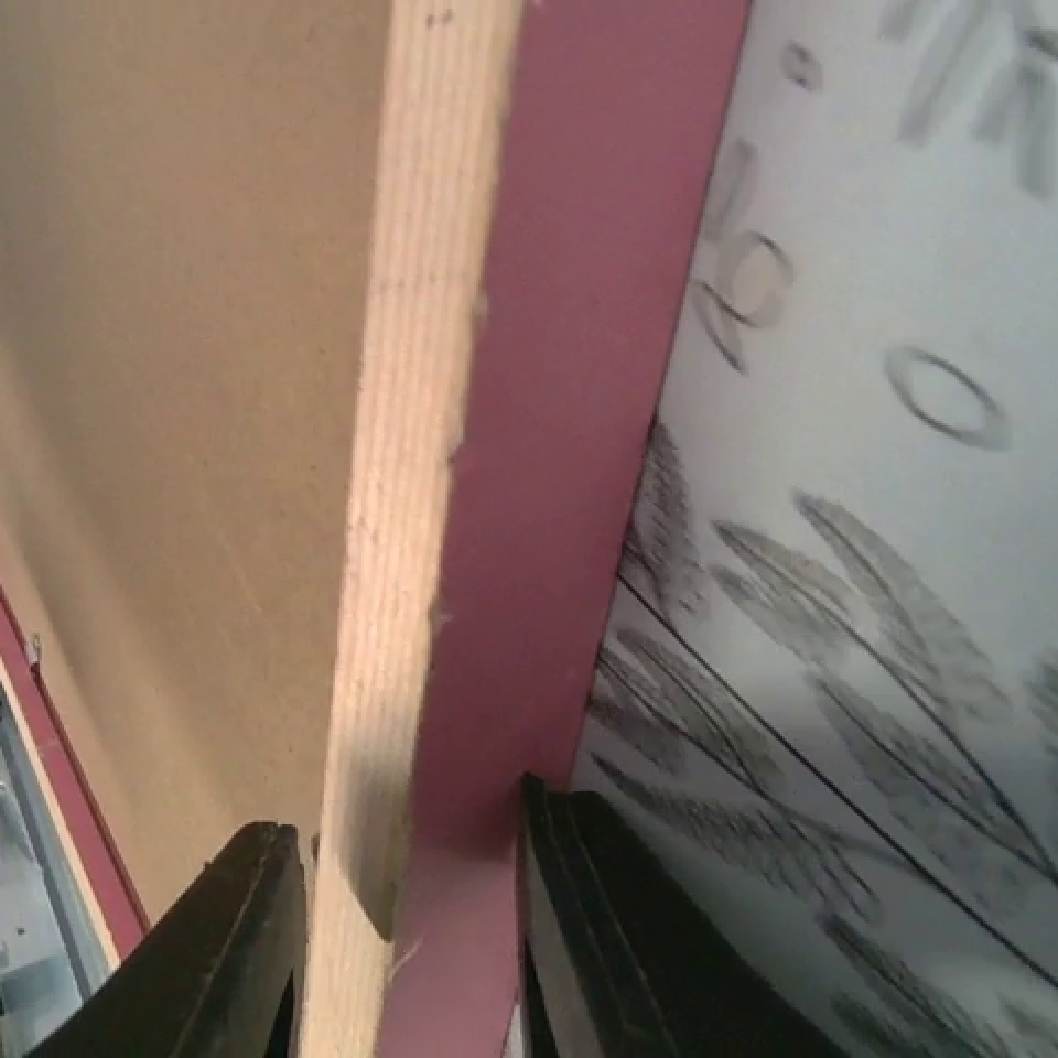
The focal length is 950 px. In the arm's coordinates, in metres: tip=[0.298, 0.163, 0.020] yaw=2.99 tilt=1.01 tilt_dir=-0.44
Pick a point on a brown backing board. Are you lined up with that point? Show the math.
Brown backing board: at (150, 126)
Spot straight below the gripper: (411, 873)
Offset right in the picture ≈ -0.098 m
Offset up in the picture ≈ 0.090 m
Picture right, in the arm's axes = (cos(yaw), sin(yaw)) = (cos(2.99), sin(2.99)) = (-0.989, 0.151)
Picture up, in the arm's axes = (-sin(yaw), cos(yaw)) = (-0.151, -0.989)
Move = offset right × picture right + offset up × picture up = -0.098 × (-0.989, 0.151) + 0.090 × (-0.151, -0.989) = (0.083, -0.104) m
Target = tip + move = (0.298, 0.163) + (0.083, -0.104) = (0.381, 0.059) m
Distance to move = √(0.083² + (-0.104)²) = 0.133 m
Lined up (within 0.02 m)? 0.133 ≥ 0.02, so no
